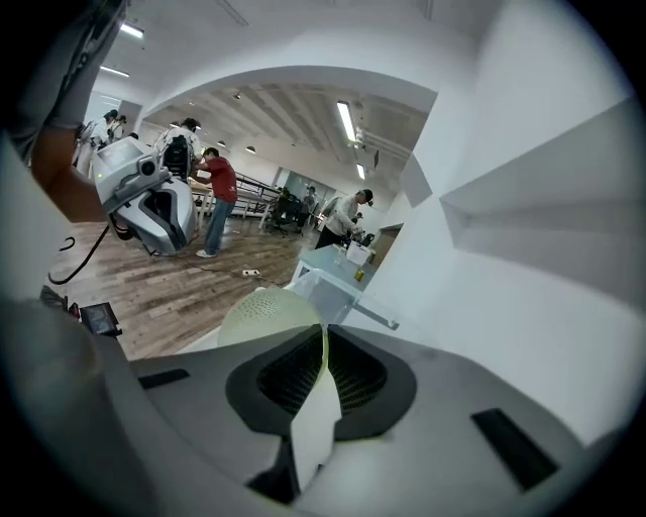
The estimated depth of the point at (281, 246) from the camera is 3.34 m.
The camera is separated from the point at (456, 328) by 0.32 m.
From the viewpoint of this photo, the point at (189, 265) is 1.46 m away.
From the viewpoint of this photo, the point at (185, 279) is 1.27 m away.
The camera sees the point at (185, 270) at a depth of 1.36 m.
The distance from the point at (189, 265) to the point at (281, 246) is 2.00 m.
The camera sees the point at (265, 236) at a depth of 3.49 m.
From the lens, the point at (252, 267) is about 2.14 m away.
